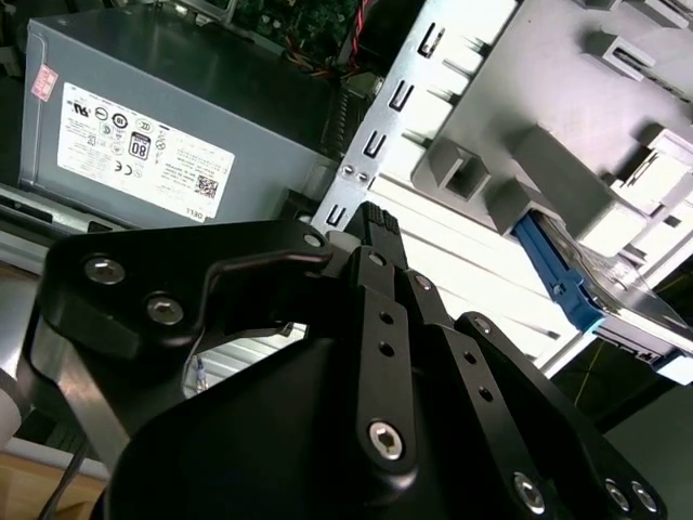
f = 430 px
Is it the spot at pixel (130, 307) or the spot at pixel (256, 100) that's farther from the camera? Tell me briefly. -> The spot at pixel (256, 100) is the more distant one.
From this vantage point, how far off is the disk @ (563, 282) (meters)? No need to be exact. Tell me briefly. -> That's 0.27 m.
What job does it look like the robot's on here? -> Computer disassembly or servicing
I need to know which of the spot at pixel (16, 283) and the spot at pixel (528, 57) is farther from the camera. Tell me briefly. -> The spot at pixel (16, 283), by depth.
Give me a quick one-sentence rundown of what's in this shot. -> A black gripper is reaching over an open computer chassis, with a labeled grey Dell power supply at the upper left and a drive in a blue-sided bracket on the right.
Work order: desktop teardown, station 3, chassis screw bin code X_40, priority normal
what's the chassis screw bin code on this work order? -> The chassis screw bin code is X_40.
